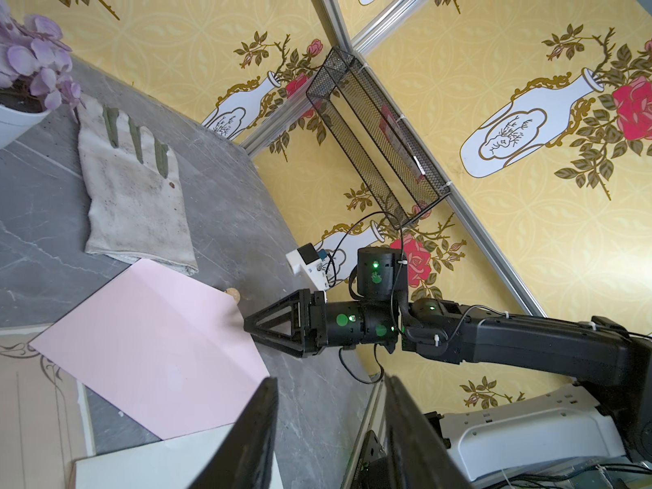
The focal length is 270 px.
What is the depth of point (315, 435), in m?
0.401
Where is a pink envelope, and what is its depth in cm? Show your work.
Location: (155, 342)
Edges: (115, 406), (203, 283)
Apparent span = √((203 - 115)² + (406 - 283)²) = 151 px
Actual span ≈ 16.1 cm
Depth = focal length · actual span / apparent span = 270 · 16.1 / 151 = 28.8 cm
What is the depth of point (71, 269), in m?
0.251
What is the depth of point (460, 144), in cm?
70.5
